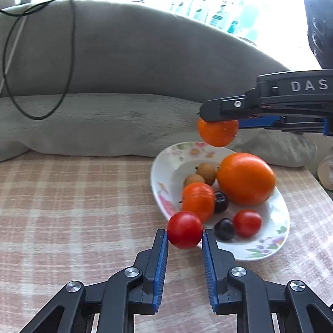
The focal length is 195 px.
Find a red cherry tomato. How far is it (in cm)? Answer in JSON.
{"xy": [185, 229], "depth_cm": 11.2}
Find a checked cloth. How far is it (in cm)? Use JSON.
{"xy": [31, 215], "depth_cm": 14.7}
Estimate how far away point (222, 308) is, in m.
0.066
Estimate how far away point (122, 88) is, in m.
0.230
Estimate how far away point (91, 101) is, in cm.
20.1
